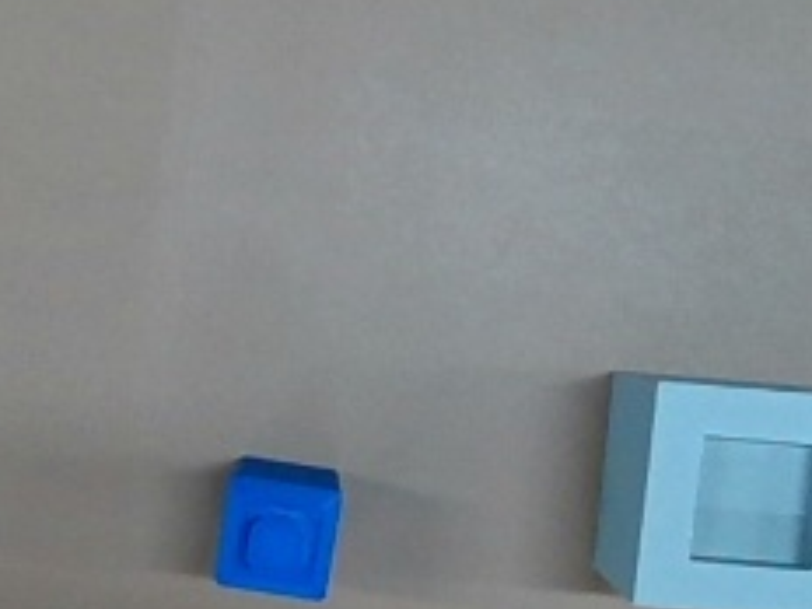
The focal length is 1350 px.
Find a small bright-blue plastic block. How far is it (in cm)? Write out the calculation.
Position in the image: (285, 505)
Edge pixels: (226, 519), (336, 537)
Apparent span = sqrt((336 - 226)^2 + (537 - 519)^2) = 111 px
True span ≈ 4.5 cm
Depth = focal length * true span / apparent span = 1350 * 4.5 / 111 = 54.7 cm
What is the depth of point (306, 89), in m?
0.597
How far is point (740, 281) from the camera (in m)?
0.602
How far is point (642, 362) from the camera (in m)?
0.606
